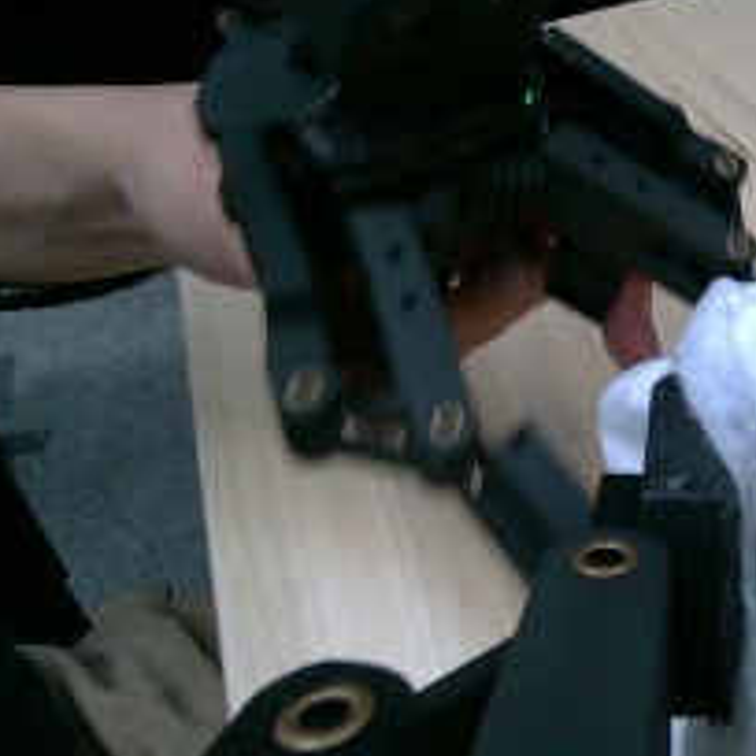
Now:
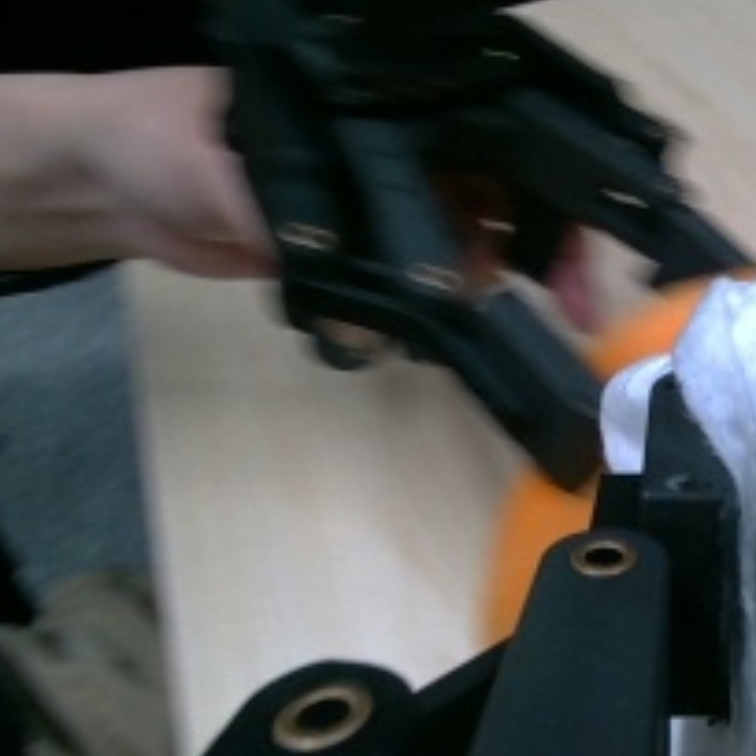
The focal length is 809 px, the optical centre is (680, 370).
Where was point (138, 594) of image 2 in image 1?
[184, 620]
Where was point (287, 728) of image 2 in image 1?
on the gripper
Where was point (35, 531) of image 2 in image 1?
[76, 526]
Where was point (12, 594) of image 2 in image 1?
[59, 606]
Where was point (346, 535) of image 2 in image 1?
[402, 578]
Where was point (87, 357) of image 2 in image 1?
[129, 353]
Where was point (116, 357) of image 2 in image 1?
[163, 352]
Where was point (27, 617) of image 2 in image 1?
[75, 635]
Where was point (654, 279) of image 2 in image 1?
hidden
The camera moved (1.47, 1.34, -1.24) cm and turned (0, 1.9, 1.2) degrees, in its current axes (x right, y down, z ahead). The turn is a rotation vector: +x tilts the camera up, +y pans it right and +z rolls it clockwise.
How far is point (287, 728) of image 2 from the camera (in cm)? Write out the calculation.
Match in image 1: it moves with the camera, so can't triangulate
Depth by eye ≈ 5.2 cm
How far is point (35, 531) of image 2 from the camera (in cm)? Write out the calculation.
Match in image 1: (76, 526)
Lens distortion: too large to triangulate
Depth by eye ≈ 105.2 cm
